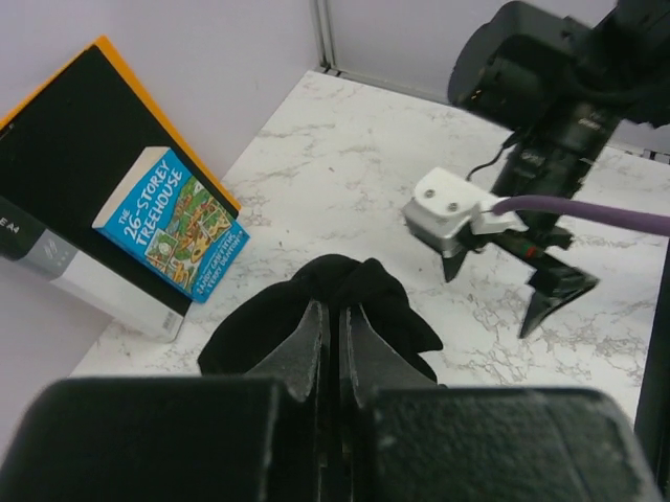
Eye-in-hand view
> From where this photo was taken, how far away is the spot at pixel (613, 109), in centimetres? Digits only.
26.5
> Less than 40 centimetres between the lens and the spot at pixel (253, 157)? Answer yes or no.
No.
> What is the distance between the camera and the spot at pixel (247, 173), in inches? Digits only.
29.2
